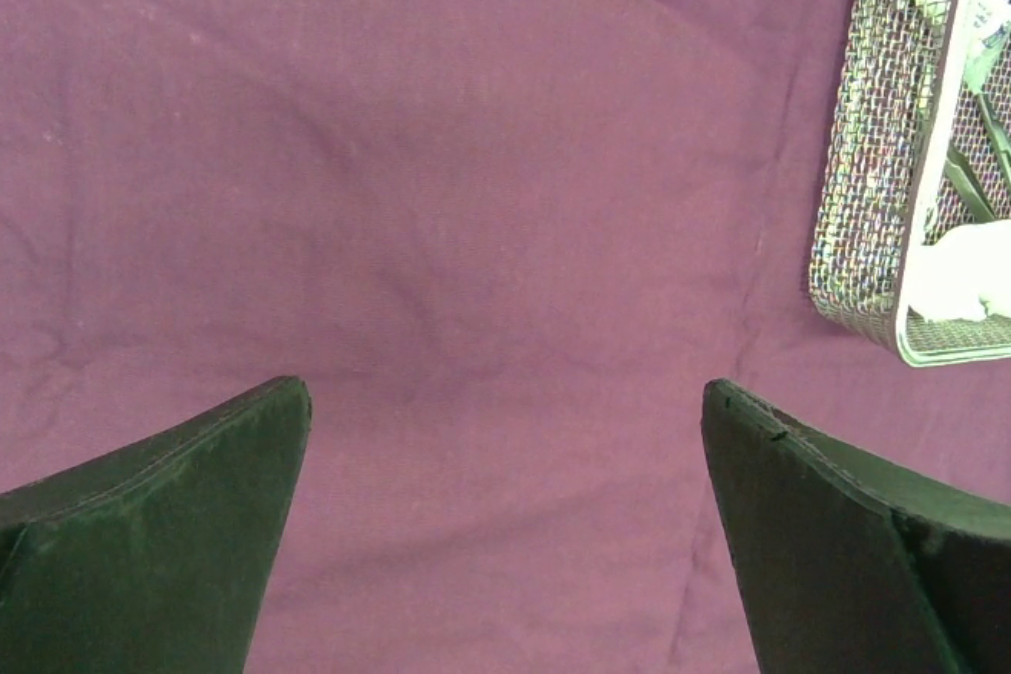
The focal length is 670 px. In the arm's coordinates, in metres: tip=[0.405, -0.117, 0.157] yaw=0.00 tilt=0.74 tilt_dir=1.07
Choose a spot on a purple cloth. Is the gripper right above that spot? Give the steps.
Purple cloth: pixel (413, 171)
Where the gripper would land: (380, 274)
Gap right in the picture ≈ 0.016 m
Gap up in the picture ≈ 0.042 m
Picture right, in the arm's axes = (cos(yaw), sin(yaw)) = (cos(0.00), sin(0.00)) = (1.000, 0.000)
Picture up, in the arm's axes = (-sin(yaw), cos(yaw)) = (0.000, 1.000)
Move = gap right × picture right + gap up × picture up = 0.016 × (1.000, 0.000) + 0.042 × (0.000, 1.000) = (0.016, 0.042) m
Target = tip + move = (0.405, -0.117) + (0.016, 0.042) = (0.421, -0.075) m
Length of the move = √(0.016² + 0.042²) = 0.045 m
Lined up (within 0.02 m)? 0.045 ≥ 0.02, so no
